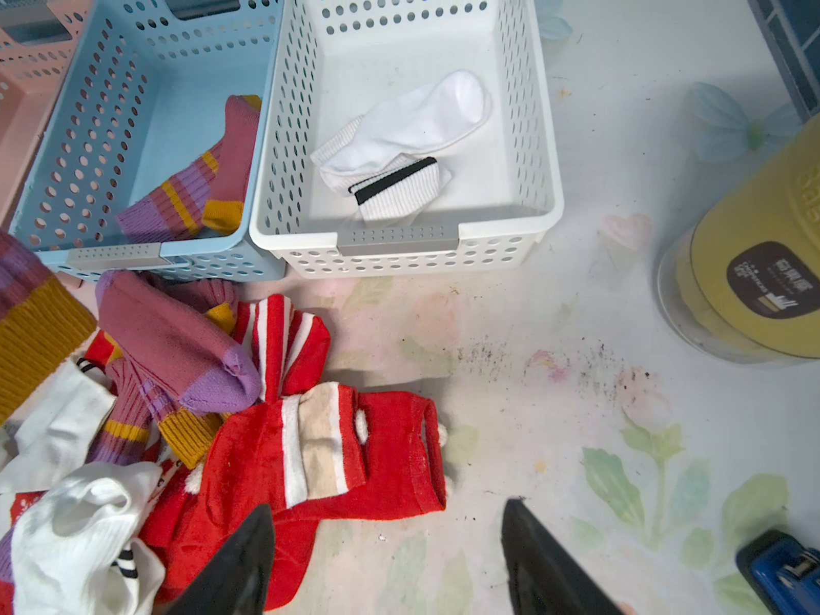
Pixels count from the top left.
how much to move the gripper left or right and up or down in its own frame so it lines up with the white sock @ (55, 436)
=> Go 26.6 centimetres left and 11.8 centimetres down.
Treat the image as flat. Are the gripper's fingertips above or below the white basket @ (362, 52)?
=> The gripper's fingertips appear below the white basket @ (362, 52) in the image.
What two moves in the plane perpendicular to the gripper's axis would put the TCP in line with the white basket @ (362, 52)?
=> Move 2.2 centimetres left and 16.5 centimetres up.
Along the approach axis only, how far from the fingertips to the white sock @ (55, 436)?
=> Close to 14.7 centimetres.
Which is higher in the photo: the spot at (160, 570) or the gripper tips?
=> In the photo, the gripper tips appear higher than the spot at (160, 570).
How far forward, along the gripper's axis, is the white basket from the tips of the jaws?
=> 41.5 centimetres ahead.
